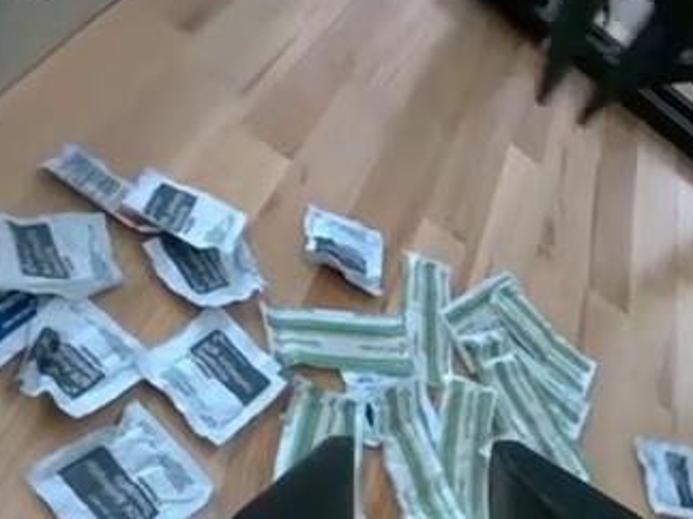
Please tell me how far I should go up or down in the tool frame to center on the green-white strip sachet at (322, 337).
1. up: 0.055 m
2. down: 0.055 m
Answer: 2.
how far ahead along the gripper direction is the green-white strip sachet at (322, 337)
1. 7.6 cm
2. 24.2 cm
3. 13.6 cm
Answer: 2.
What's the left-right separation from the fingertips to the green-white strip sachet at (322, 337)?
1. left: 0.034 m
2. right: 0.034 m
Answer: 1.
